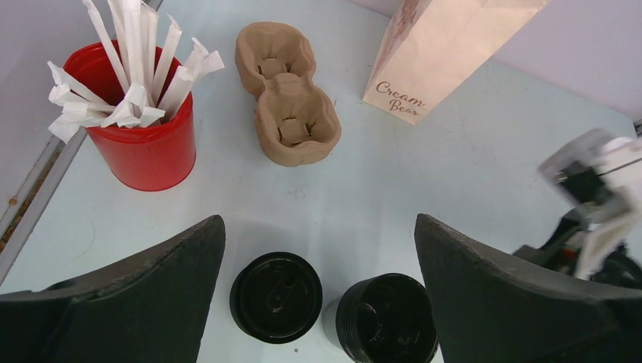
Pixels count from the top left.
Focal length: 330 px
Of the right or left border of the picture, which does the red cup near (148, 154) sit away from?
Right.
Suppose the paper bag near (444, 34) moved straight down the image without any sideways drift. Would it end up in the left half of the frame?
No.
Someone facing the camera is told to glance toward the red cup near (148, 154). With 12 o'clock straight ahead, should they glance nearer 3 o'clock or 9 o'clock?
3 o'clock.
